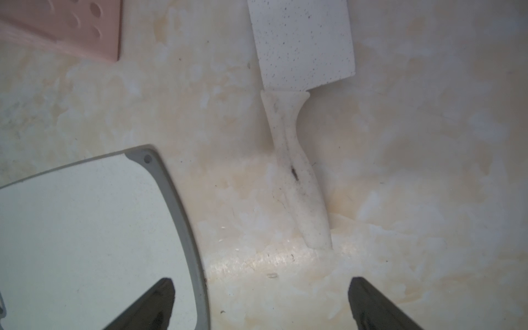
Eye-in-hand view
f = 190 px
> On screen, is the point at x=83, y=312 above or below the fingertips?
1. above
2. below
2
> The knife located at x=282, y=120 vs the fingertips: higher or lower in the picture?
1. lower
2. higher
2
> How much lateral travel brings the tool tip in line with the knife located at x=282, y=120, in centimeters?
1.4 centimeters to the right.
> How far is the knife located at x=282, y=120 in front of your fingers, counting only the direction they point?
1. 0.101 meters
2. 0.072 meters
2
